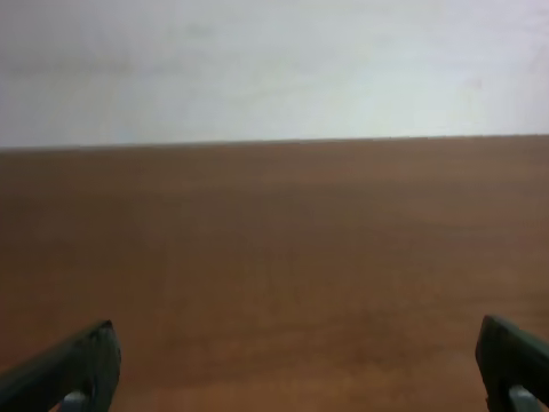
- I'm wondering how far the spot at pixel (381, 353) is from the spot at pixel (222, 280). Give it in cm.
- roughly 15.4 cm
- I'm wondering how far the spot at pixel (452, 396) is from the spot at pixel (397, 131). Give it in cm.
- roughly 47.2 cm
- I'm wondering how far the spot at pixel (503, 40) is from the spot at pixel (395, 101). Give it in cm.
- roughly 19.2 cm
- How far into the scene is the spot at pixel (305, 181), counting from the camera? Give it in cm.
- roughly 51.1 cm
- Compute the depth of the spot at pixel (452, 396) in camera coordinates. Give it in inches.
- roughly 9.8 in
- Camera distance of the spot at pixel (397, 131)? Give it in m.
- roughly 0.630 m
